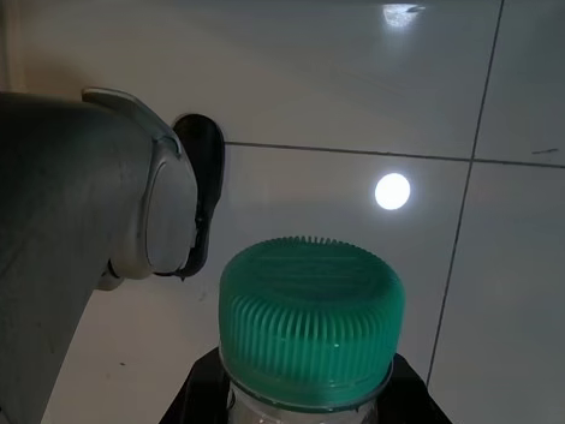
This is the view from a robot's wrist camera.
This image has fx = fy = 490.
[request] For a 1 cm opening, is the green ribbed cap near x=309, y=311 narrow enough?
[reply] no
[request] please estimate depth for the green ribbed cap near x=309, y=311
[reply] It's roughly 2.6 in from the lens.
